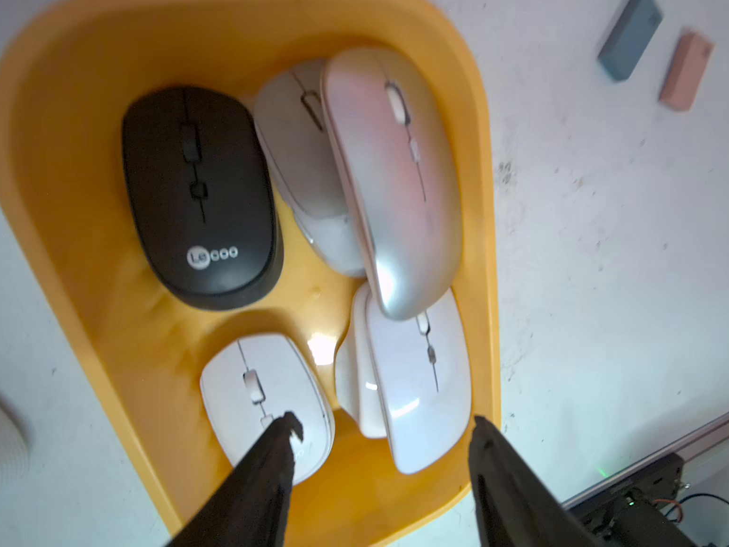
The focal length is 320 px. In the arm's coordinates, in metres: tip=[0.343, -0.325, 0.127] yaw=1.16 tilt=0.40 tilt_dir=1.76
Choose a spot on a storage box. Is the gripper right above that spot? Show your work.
Storage box: pixel (19, 127)
Where the gripper would land: (321, 302)
Error right in the image ≈ -0.094 m
Error up in the image ≈ 0.086 m
Image right, in the arm's axes = (cos(yaw), sin(yaw)) = (cos(1.16), sin(1.16)) = (0.399, 0.917)
Image up, in the arm's axes = (-sin(yaw), cos(yaw)) = (-0.917, 0.399)
Move = error right × image right + error up × image up = -0.094 × (0.399, 0.917) + 0.086 × (-0.917, 0.399) = (-0.116, -0.052) m
Target = tip + move = (0.343, -0.325) + (-0.116, -0.052) = (0.227, -0.377) m
Distance to move = √((-0.116)² + (-0.052)²) = 0.127 m
Lined up (within 0.02 m)? 0.127 ≥ 0.02, so no
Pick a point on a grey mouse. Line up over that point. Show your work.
Grey mouse: pixel (299, 162)
Where the gripper would land: (321, 302)
Error right in the image ≈ -0.012 m
Error up in the image ≈ 0.078 m
Image right, in the arm's axes = (cos(yaw), sin(yaw)) = (cos(1.16), sin(1.16)) = (0.399, 0.917)
Image up, in the arm's axes = (-sin(yaw), cos(yaw)) = (-0.917, 0.399)
Move = error right × image right + error up × image up = -0.012 × (0.399, 0.917) + 0.078 × (-0.917, 0.399) = (-0.076, 0.020) m
Target = tip + move = (0.343, -0.325) + (-0.076, 0.020) = (0.267, -0.305) m
Distance to move = √((-0.076)² + 0.020²) = 0.079 m
Lined up to begin with (within 0.02 m)? 0.079 ≥ 0.02, so no
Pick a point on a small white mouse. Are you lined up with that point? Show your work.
Small white mouse: pixel (265, 388)
Where the gripper would land: (321, 302)
Error right in the image ≈ -0.036 m
Error up in the image ≈ -0.034 m
Image right, in the arm's axes = (cos(yaw), sin(yaw)) = (cos(1.16), sin(1.16)) = (0.399, 0.917)
Image up, in the arm's axes = (-sin(yaw), cos(yaw)) = (-0.917, 0.399)
Move = error right × image right + error up × image up = -0.036 × (0.399, 0.917) + (-0.034) × (-0.917, 0.399) = (0.017, -0.047) m
Target = tip + move = (0.343, -0.325) + (0.017, -0.047) = (0.360, -0.372) m
Distance to move = √(0.017² + (-0.047)²) = 0.050 m
Lined up (within 0.02 m)? 0.050 ≥ 0.02, so no
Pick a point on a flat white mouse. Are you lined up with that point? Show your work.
Flat white mouse: pixel (416, 392)
Where the gripper would land: (321, 302)
Error right in the image ≈ 0.039 m
Error up in the image ≈ -0.031 m
Image right, in the arm's axes = (cos(yaw), sin(yaw)) = (cos(1.16), sin(1.16)) = (0.399, 0.917)
Image up, in the arm's axes = (-sin(yaw), cos(yaw)) = (-0.917, 0.399)
Move = error right × image right + error up × image up = 0.039 × (0.399, 0.917) + (-0.031) × (-0.917, 0.399) = (0.044, 0.023) m
Target = tip + move = (0.343, -0.325) + (0.044, 0.023) = (0.387, -0.302) m
Distance to move = √(0.044² + 0.023²) = 0.050 m
Lined up (within 0.02 m)? 0.050 ≥ 0.02, so no
